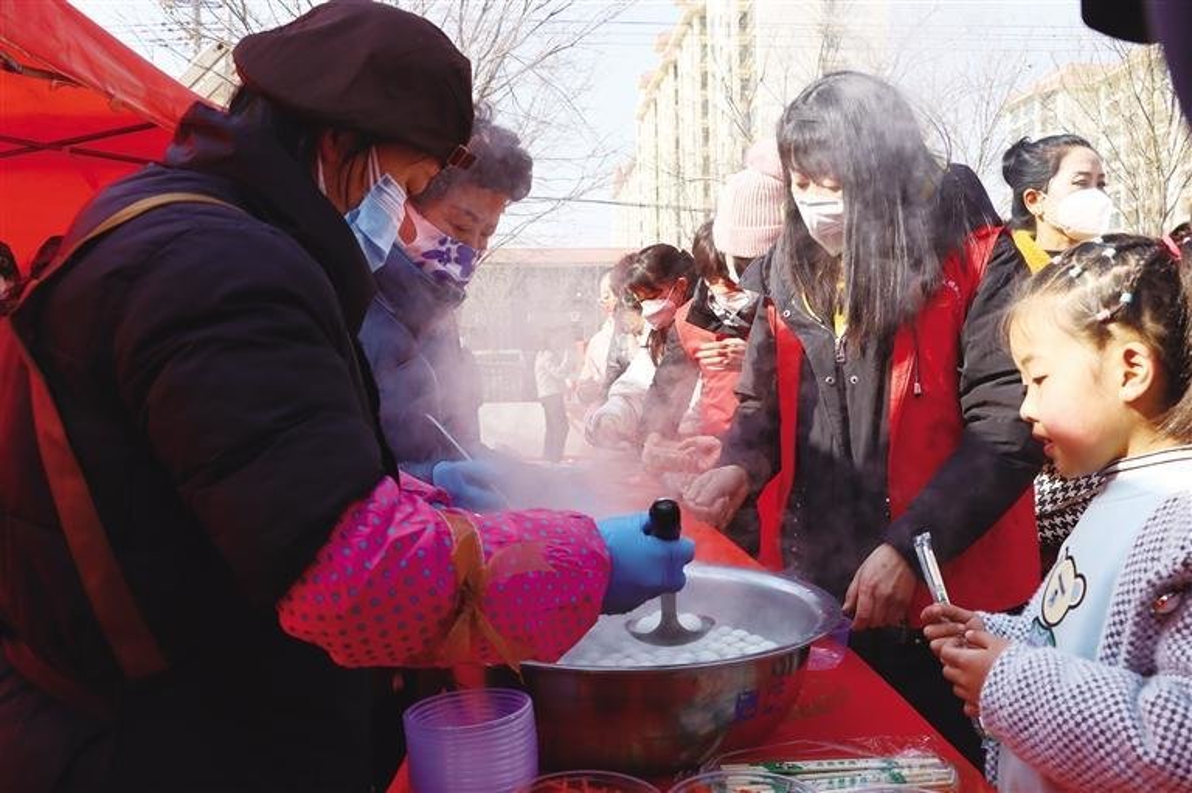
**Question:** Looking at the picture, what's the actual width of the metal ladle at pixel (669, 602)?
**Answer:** 10 centimeters

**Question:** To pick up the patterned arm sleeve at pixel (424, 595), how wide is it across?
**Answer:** 16 centimeters

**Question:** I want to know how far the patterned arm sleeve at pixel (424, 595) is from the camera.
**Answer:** 119 centimeters

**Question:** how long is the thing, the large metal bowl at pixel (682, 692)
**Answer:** 35 centimeters

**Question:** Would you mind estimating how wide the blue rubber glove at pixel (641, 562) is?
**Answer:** 10 centimeters

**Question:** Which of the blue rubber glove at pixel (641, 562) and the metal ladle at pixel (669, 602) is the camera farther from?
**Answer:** The metal ladle

